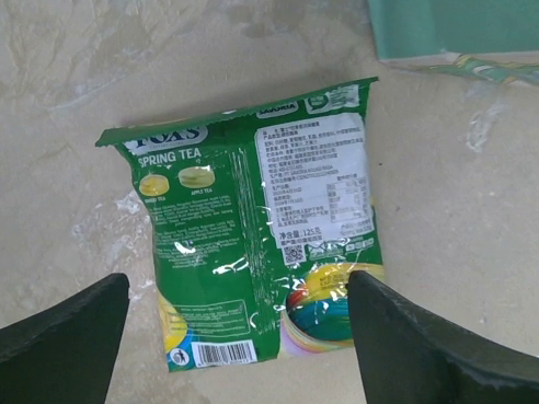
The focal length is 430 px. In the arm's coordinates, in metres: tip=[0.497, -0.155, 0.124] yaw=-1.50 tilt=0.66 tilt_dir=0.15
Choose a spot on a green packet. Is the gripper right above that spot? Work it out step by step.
Green packet: pixel (256, 198)
Where the gripper would land: (251, 230)
Offset right in the image ≈ 0.002 m
Offset up in the image ≈ 0.017 m
Image right, in the arm's axes = (cos(yaw), sin(yaw)) = (cos(-1.50), sin(-1.50)) = (0.071, -0.997)
Image up, in the arm's axes = (-sin(yaw), cos(yaw)) = (0.997, 0.071)
Move = offset right × image right + offset up × image up = 0.002 × (0.071, -0.997) + 0.017 × (0.997, 0.071) = (0.017, -0.001) m
Goal = tip + move = (0.497, -0.155) + (0.017, -0.001) = (0.514, -0.156) m
Length of the move = √(0.017² + (-0.001)²) = 0.017 m
Lined up (within 0.02 m)? 0.017 < 0.02, so yes
